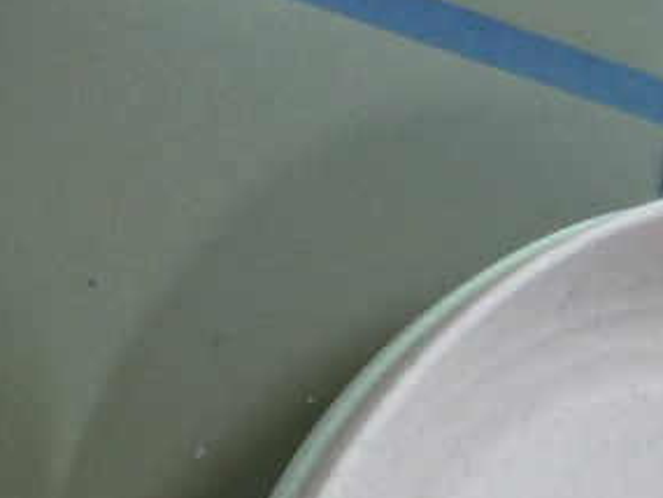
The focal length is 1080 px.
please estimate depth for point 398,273 23.1 cm.
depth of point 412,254 23.3 cm.
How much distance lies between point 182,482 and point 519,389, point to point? 6.9 cm.
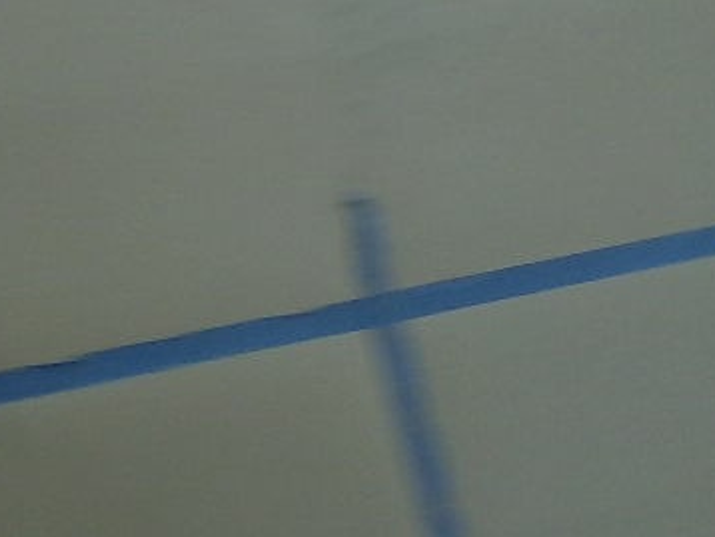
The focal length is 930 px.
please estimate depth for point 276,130 31.5 cm.
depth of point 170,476 30.7 cm.
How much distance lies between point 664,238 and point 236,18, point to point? 16.5 cm.
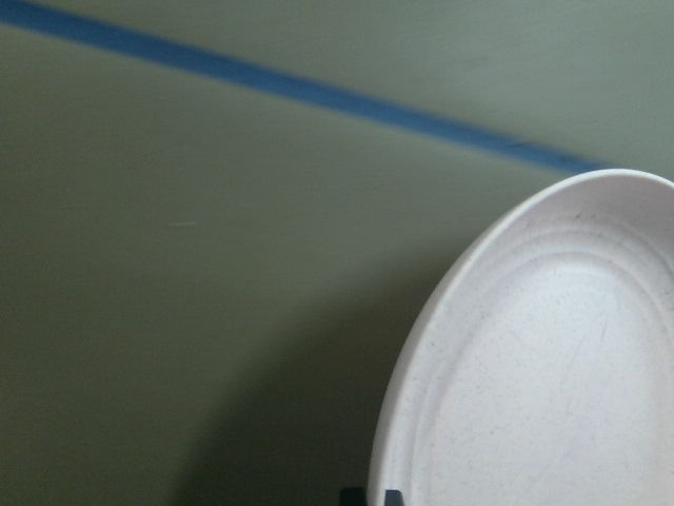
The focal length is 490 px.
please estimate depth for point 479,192 25.8 cm.
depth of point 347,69 23.2 cm.
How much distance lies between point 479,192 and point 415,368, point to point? 13.0 cm.
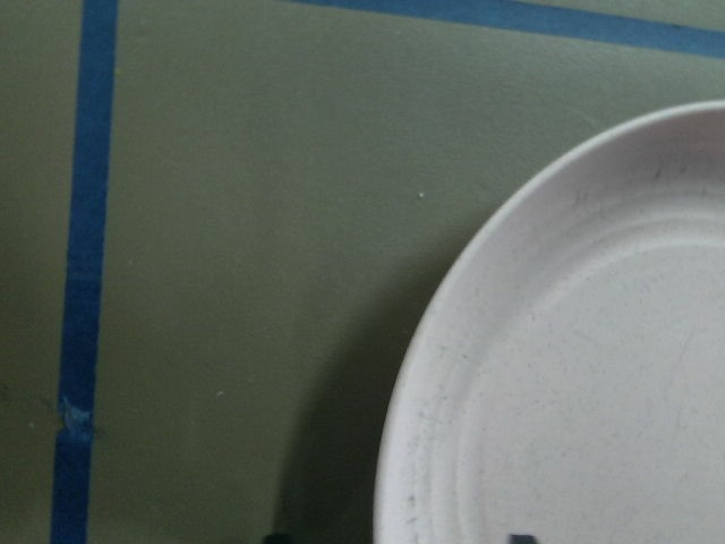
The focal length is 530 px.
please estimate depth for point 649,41 18.3 cm.
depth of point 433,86 17.1 cm.
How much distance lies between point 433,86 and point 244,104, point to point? 6.1 cm.
